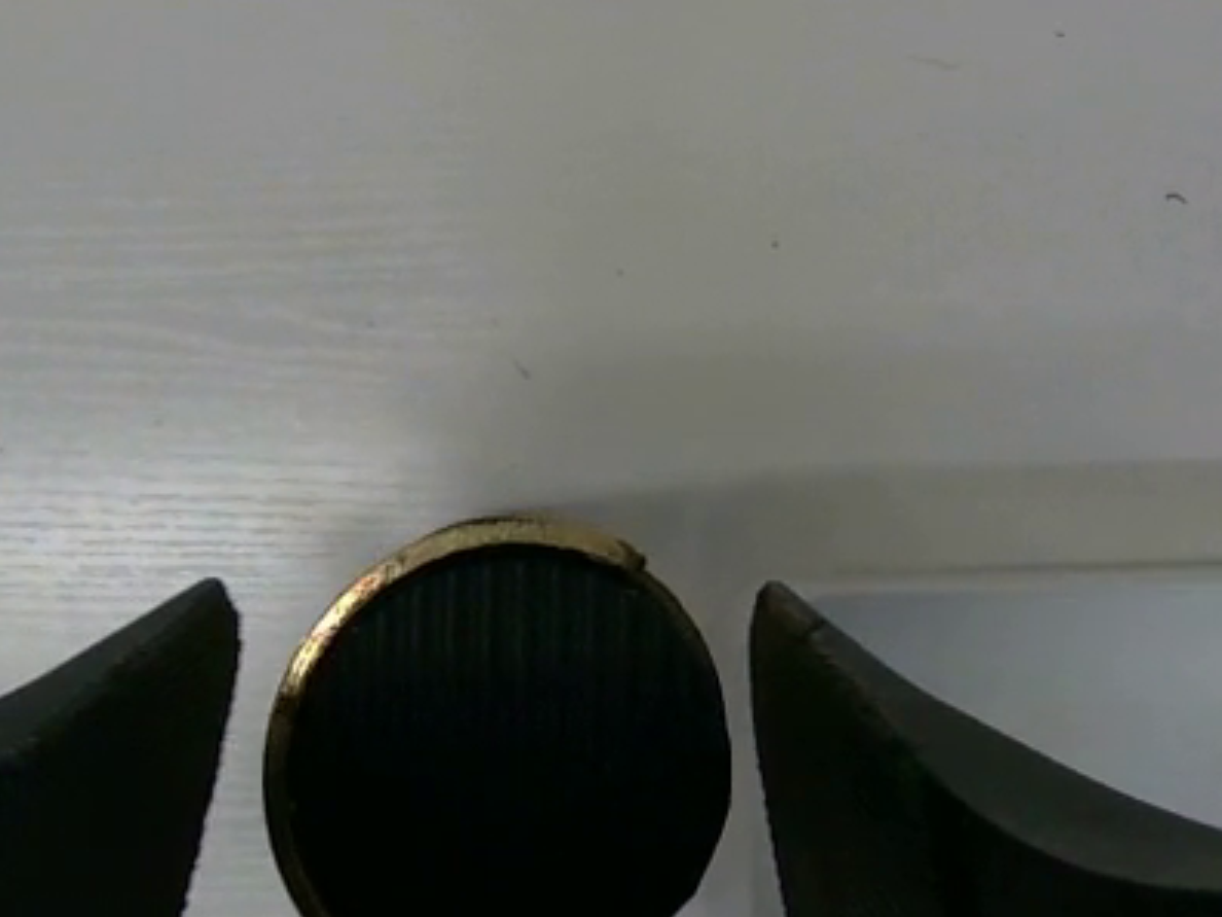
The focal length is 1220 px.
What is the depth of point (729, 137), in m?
0.276
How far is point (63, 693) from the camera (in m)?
0.106
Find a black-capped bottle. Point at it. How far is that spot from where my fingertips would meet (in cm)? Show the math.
Where the fingertips would meet: at (484, 601), depth ≈ 14.9 cm
Black-capped bottle: at (504, 779), depth ≈ 10.0 cm
Ahead = object depth - fingertip depth = 10.0 - 14.9 = -4.9 cm
Right of the fingertips ≈ 0.4 cm
Down from the fingertips ≈ 0.9 cm
Distance = √(ahead² + right² + down²) = √((-4.9)² + 0.4² + 0.9²) = 5.0 cm
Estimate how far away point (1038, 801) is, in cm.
8.2
